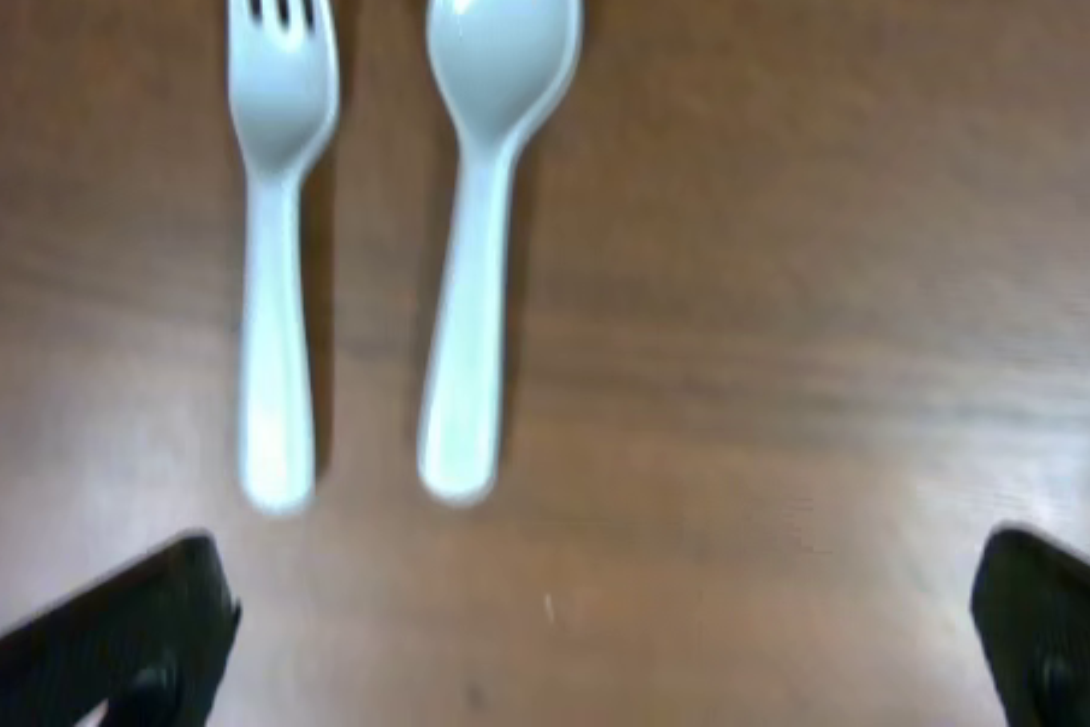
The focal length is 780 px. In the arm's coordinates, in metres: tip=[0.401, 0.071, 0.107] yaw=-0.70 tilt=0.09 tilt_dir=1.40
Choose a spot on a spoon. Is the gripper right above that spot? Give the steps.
Spoon: pixel (504, 3)
Going straight down, the gripper lands at: (630, 263)
Gap right in the picture ≈ -0.029 m
Gap up in the picture ≈ 0.063 m
Picture right, in the arm's axes = (cos(yaw), sin(yaw)) = (cos(-0.70), sin(-0.70)) = (0.765, -0.644)
Picture up, in the arm's axes = (-sin(yaw), cos(yaw)) = (0.644, 0.765)
Move = gap right * picture right + gap up * picture up = -0.029 * (0.765, -0.644) + 0.063 * (0.644, 0.765) = (0.018, 0.067) m
Target = tip + move = (0.401, 0.071) + (0.018, 0.067) = (0.419, 0.138) m
Distance to move = sqrt(0.018^2 + 0.067^2) = 0.069 m
Lined up (within 0.02 m)? 0.069 >= 0.02, so no
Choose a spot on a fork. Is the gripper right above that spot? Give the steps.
Fork: pixel (285, 85)
Going straight down, the gripper lands at: (630, 263)
Gap right in the picture ≈ -0.082 m
Gap up in the picture ≈ 0.045 m
Picture right, in the arm's axes = (cos(yaw), sin(yaw)) = (cos(-0.70), sin(-0.70)) = (0.765, -0.644)
Picture up, in the arm's axes = (-sin(yaw), cos(yaw)) = (0.644, 0.765)
Move = gap right * picture right + gap up * picture up = -0.082 * (0.765, -0.644) + 0.045 * (0.644, 0.765) = (-0.034, 0.087) m
Target = tip + move = (0.401, 0.071) + (-0.034, 0.087) = (0.367, 0.158) m
Distance to move = sqrt((-0.034)^2 + 0.087^2) = 0.093 m
Lined up (within 0.02 m)? 0.093 >= 0.02, so no
